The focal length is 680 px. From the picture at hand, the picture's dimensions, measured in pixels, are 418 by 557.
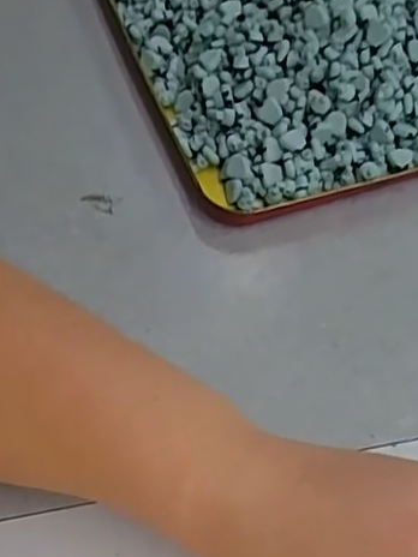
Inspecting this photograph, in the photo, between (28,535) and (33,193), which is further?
(33,193)

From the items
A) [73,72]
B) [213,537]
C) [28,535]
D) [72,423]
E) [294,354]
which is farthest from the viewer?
[73,72]

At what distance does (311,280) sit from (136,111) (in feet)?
0.439

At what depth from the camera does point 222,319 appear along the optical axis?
1.025ft

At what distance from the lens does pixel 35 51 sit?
1.366ft

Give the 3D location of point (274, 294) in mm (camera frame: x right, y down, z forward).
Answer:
(31, 8, 321)

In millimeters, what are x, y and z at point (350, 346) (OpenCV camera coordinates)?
(64, 31, 307)

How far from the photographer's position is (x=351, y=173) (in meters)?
0.343

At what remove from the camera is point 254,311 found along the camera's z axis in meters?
0.316

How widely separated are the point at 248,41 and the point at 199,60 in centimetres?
2.6

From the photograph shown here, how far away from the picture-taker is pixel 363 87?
347mm

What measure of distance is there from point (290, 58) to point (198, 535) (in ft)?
0.795

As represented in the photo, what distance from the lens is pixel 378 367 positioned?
0.990ft

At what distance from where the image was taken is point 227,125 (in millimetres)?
350

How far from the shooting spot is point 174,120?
14.49 inches

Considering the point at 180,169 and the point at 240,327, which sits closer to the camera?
the point at 240,327

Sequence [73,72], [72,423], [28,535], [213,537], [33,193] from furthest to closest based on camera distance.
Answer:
[73,72] > [33,193] > [28,535] > [72,423] > [213,537]

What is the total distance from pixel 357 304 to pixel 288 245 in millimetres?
46

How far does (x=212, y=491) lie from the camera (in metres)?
0.197

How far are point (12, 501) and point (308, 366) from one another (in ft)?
0.448

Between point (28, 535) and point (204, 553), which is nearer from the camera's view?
point (204, 553)

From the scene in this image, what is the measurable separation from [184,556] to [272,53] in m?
0.243

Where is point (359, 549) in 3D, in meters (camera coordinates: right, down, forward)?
(0.041, 0.074, 0.176)
